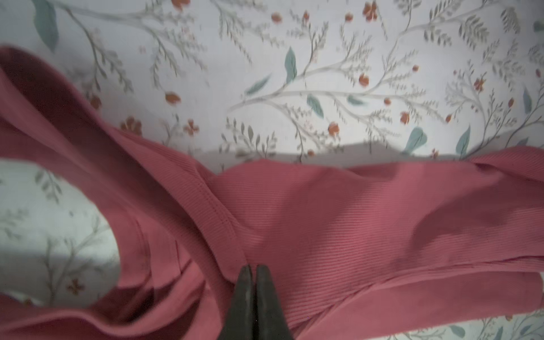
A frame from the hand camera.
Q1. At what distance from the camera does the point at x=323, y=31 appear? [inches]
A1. About 6.7 inches from the camera.

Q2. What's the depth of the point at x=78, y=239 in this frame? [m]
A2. Estimated at 0.148 metres.

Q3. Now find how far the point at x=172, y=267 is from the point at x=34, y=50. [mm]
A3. Straight line: 182 millimetres.

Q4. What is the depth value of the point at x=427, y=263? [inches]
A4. Approximately 6.6 inches.

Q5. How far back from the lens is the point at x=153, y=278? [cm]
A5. Approximately 14.8 centimetres.

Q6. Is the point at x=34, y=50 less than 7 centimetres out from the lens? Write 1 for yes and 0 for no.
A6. 0

